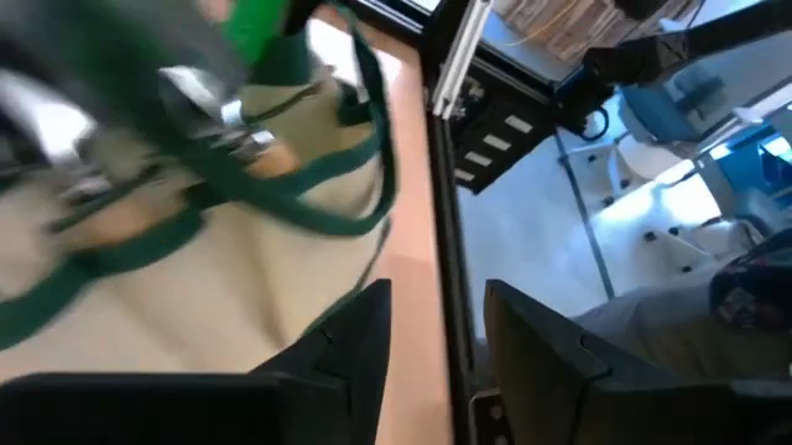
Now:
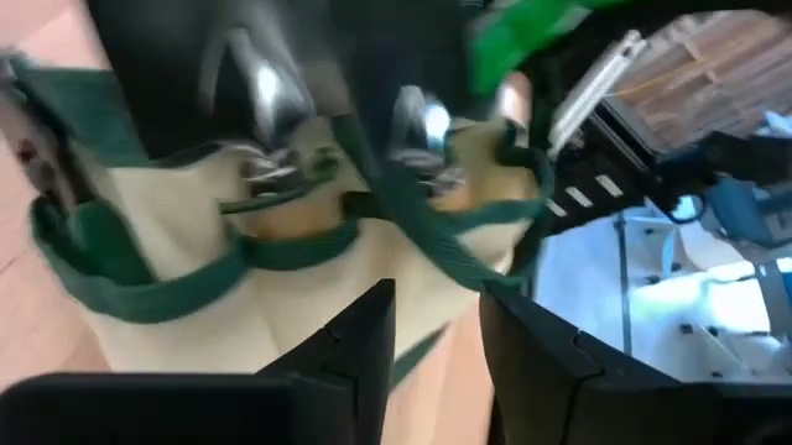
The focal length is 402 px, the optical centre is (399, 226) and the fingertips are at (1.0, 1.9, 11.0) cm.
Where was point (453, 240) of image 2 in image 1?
[302, 200]
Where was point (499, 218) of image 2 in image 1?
[340, 168]
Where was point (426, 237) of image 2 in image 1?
[271, 204]
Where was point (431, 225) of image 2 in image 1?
[269, 192]
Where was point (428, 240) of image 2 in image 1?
[275, 206]
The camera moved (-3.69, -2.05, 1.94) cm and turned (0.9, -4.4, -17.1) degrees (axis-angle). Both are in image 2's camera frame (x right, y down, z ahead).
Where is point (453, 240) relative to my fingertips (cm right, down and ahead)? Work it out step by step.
Match in image 1: (302, 200)
Lens distortion: small
Corrected for the turn = (302, 200) rotated by (-0.9, 4.4, 17.1) degrees = (345, 184)
Shift in x = 345 − 453 = -108 px
Pixels from centre = 345 − 399 = -54 px
Depth = (focal length × move right − pixels from centre × move ahead) / shift = (402 × (-3.69) − (-54) × 1.94) / (-108) = (-1483.38 − (-104.76)) / (-108) = -1378.62 / (-108) = 12.8 cm
Right of the camera = (x − centre x) × depth / focal length = (453 − 399) × 12.8 / 402 = 1.7 cm
Down from the camera = (y − centre y) × depth / focal length = (240 − 226) × 12.8 / 402 = 0.4 cm
From the fingertips = (right, down, depth) − fingertips = (1.7, 0.4, 12.8) − (1.0, 1.9, 11.0) = (0.7, -1.5, 1.8) cm
Between the fingers? no
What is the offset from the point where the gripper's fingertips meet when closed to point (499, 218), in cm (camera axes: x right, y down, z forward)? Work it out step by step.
Match in image 1: (340, 168)
Lens distortion: small
Corrected for the turn = (340, 168) rotated by (-0.9, 4.4, 17.1) degrees = (389, 165)
Shift in x = 389 − 499 = -110 px
Pixels from centre = 389 − 399 = -10 px
Depth = (focal length × move right − pixels from centre × move ahead) / shift = (402 × (-3.69) − (-10) × 1.94) / (-110) = (-1483.38 − (-19.4)) / (-110) = -1463.98 / (-110) = 13.3 cm
Right of the camera = (x − centre x) × depth / focal length = (499 − 399) × 13.3 / 402 = 3.3 cm
Down from the camera = (y − centre y) × depth / focal length = (218 − 226) × 13.3 / 402 = -0.3 cm
From the fingertips = (right, down, depth) − fingertips = (3.3, -0.3, 13.3) − (1.0, 1.9, 11.0) = (2.3, -2.2, 2.3) cm
Between the fingers? no
